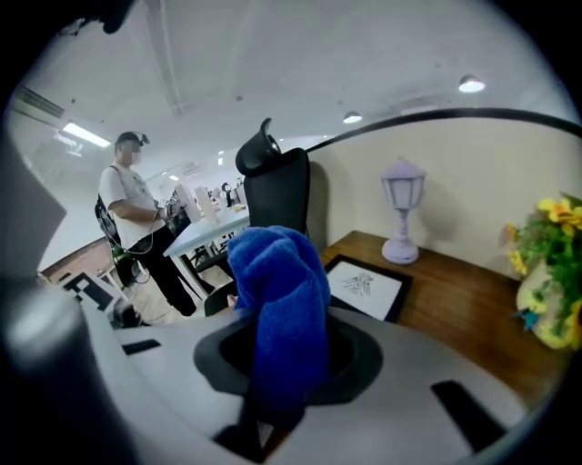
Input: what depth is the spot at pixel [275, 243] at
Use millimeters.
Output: Its depth is about 88 millimeters.
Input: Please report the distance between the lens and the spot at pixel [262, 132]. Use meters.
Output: It's roughly 0.385 meters from the lens.
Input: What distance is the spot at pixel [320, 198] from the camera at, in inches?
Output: The depth is 18.7 inches.
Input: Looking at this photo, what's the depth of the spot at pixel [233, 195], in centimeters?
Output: Estimated at 230.2 centimeters.
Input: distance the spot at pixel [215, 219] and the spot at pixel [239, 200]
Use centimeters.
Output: Approximately 120.0 centimeters.
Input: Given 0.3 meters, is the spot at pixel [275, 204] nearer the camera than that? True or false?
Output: False
